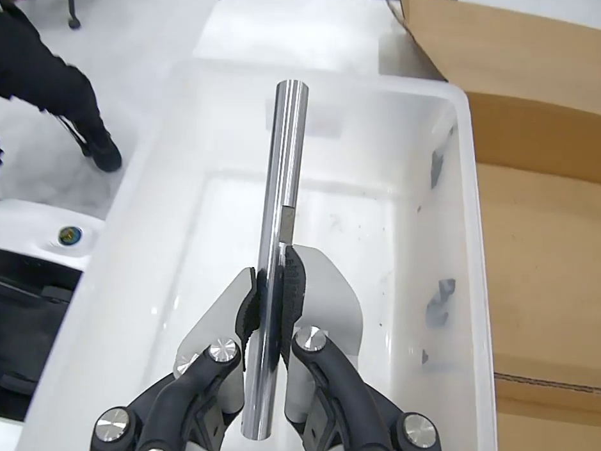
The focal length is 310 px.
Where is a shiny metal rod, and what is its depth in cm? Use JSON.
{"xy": [284, 159], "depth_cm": 12.4}
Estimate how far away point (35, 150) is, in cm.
119.9
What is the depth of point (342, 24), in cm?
36.8
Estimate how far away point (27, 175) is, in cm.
115.1
